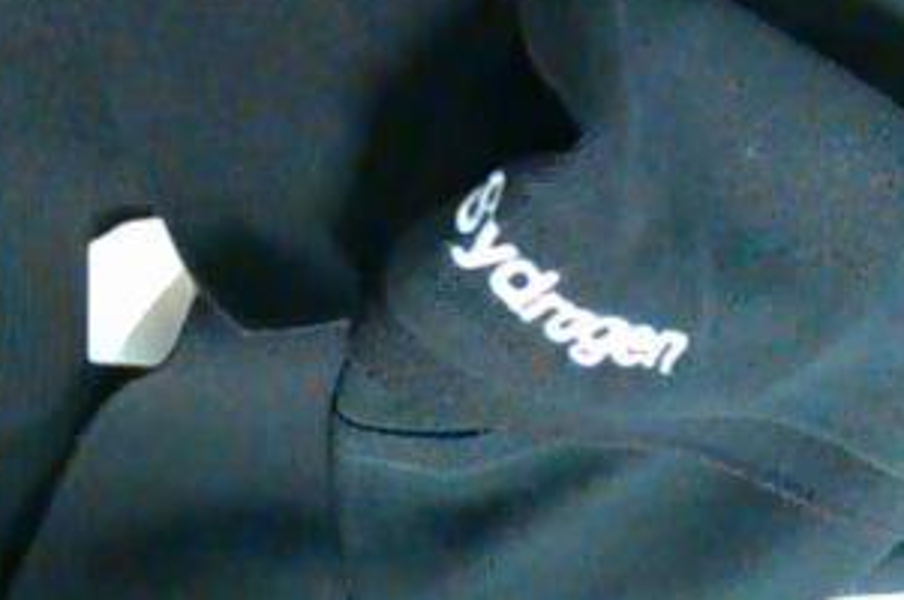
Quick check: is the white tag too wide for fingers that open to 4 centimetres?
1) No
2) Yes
1
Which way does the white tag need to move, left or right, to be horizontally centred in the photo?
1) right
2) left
1
